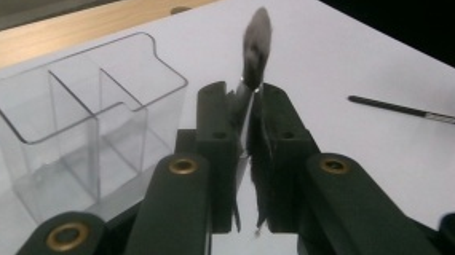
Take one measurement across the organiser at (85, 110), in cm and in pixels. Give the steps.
Real span: about 10.9 cm
Edges: (72, 54), (117, 187)
Span in the image = sqrt((117 - 72)^2 + (187 - 54)^2) = 140 px
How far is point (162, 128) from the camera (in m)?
0.280
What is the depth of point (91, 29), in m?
0.492
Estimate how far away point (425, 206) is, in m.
0.334
